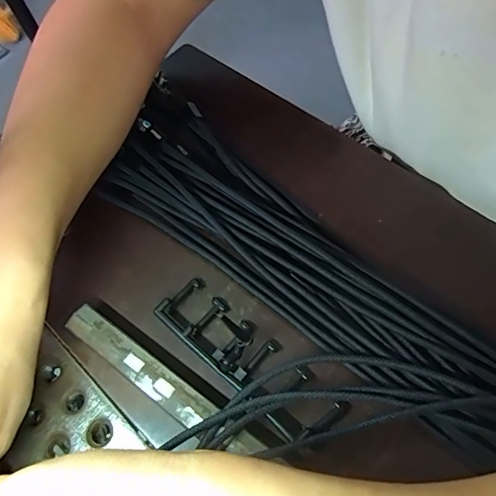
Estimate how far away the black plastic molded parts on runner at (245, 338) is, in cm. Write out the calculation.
Edge pixels: (173, 295), (326, 430)
Actual size: about 11.1 cm
Apparent size = sqrt((326 - 173)^2 + (430 - 295)^2) = 204 px
Focal length: about 470 px
Distance from the camera = focal length * actual size / apparent size = 470 * 11.1 / 204 = 25.6 cm
